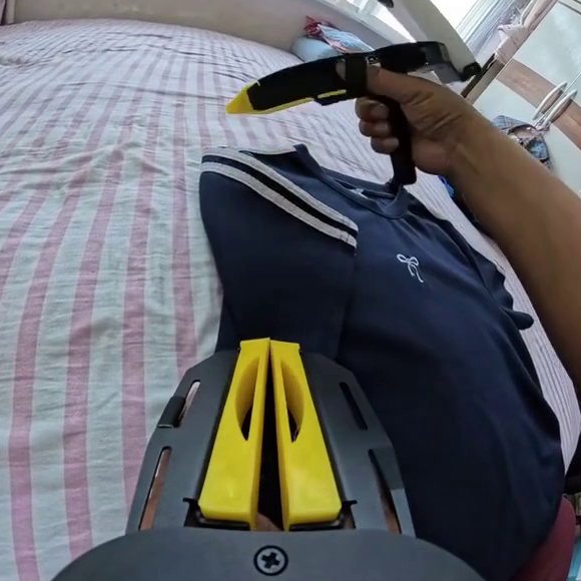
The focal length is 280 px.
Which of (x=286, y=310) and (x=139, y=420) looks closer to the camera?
(x=139, y=420)

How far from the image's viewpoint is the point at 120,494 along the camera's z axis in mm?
145

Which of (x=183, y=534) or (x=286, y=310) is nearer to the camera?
(x=183, y=534)

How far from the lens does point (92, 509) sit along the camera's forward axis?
0.128 metres

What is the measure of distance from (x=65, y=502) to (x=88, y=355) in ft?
0.399

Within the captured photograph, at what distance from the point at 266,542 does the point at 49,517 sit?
0.684 feet

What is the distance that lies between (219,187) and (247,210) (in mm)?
52

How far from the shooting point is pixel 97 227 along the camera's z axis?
270 mm

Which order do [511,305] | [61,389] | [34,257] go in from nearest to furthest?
[61,389] → [34,257] → [511,305]

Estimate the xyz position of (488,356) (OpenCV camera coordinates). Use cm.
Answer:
(37.6, 10.7, 45.1)

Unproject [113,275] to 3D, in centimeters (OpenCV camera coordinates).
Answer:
(-17.2, -2.0, 24.5)

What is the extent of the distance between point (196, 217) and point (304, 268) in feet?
0.485

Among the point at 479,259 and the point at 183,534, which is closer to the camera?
the point at 183,534

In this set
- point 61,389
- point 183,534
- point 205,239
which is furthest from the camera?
point 205,239

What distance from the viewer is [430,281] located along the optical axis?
472mm

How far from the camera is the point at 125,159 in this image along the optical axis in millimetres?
358

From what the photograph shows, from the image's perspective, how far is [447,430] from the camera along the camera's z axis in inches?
12.09

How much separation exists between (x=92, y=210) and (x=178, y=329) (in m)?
0.192

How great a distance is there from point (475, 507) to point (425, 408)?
0.165 meters

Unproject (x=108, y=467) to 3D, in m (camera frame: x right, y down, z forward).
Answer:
(-0.134, 0.127, 0.152)

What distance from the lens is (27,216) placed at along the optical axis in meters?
0.233

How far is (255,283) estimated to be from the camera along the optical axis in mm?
294

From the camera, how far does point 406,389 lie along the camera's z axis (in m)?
0.314
